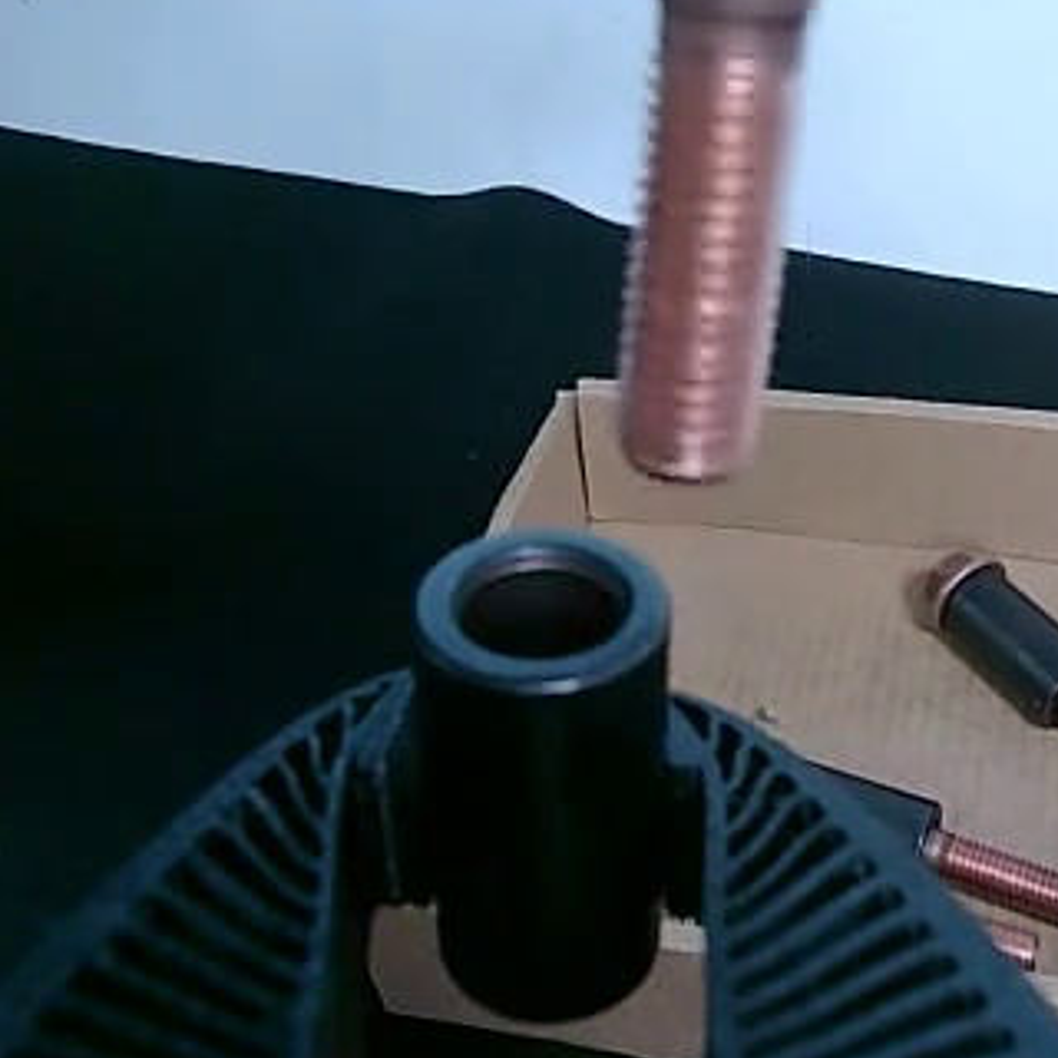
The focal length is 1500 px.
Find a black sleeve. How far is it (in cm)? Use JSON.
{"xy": [540, 801], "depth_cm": 11.5}
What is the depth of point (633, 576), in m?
0.123
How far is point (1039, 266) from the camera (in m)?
0.442
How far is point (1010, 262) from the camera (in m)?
0.445
